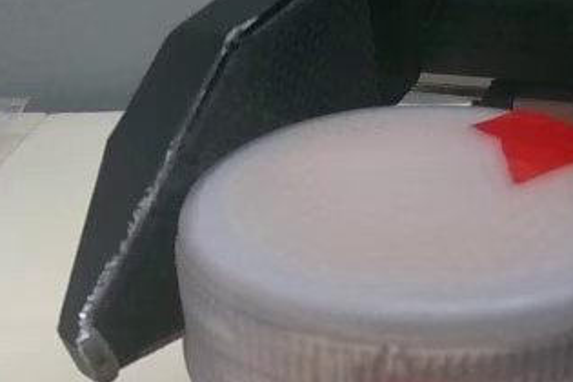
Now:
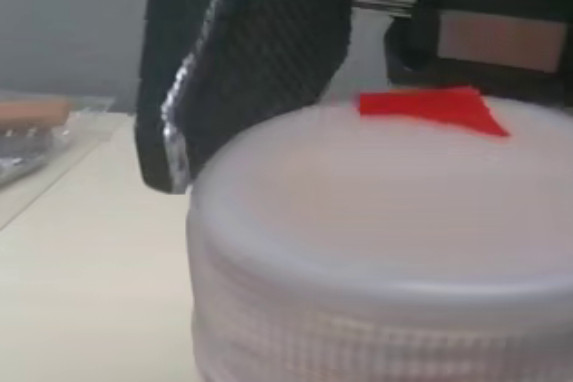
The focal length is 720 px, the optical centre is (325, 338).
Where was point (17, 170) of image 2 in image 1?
out of view
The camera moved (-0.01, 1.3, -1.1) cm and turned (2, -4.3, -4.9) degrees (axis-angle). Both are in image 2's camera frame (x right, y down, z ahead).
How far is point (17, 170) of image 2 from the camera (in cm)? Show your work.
Match in image 1: out of view, so can't triangulate
Estimated depth ≈ 52.1 cm
